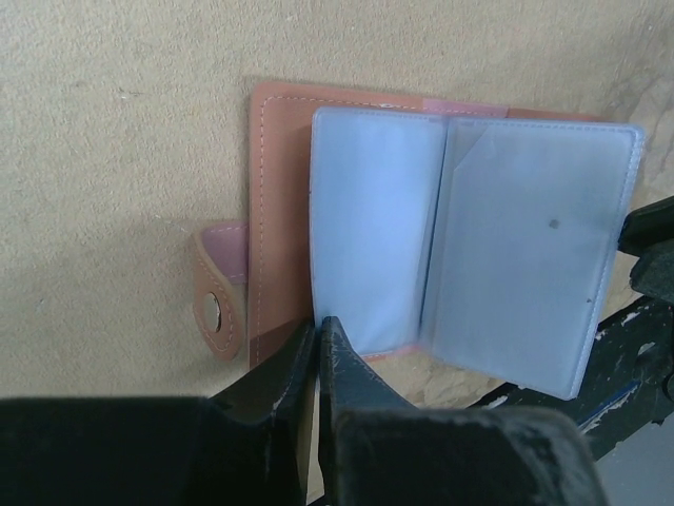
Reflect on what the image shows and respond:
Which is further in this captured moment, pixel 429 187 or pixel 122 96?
pixel 429 187

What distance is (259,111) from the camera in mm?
121

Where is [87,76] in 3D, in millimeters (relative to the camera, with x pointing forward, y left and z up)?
(102, 64, 45)

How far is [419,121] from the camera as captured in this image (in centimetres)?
13.6

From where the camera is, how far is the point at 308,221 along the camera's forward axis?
0.136 metres

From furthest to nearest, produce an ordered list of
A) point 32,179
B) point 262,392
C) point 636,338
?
point 636,338
point 32,179
point 262,392

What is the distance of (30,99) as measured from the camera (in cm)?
9.8

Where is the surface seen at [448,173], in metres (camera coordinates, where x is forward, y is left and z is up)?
(0.146, -0.038, 0.030)

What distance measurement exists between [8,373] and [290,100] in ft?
0.373

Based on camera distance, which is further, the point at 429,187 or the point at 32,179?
the point at 429,187

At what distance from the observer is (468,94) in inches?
5.99

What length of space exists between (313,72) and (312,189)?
0.037 metres

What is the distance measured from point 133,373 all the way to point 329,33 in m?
0.124

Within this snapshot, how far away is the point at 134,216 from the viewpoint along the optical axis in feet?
0.383

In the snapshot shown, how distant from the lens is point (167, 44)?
107 mm

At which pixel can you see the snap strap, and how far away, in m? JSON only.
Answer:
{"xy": [216, 305], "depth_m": 0.133}

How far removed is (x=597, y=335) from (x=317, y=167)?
21.8cm

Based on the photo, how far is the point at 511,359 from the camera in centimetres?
14.9
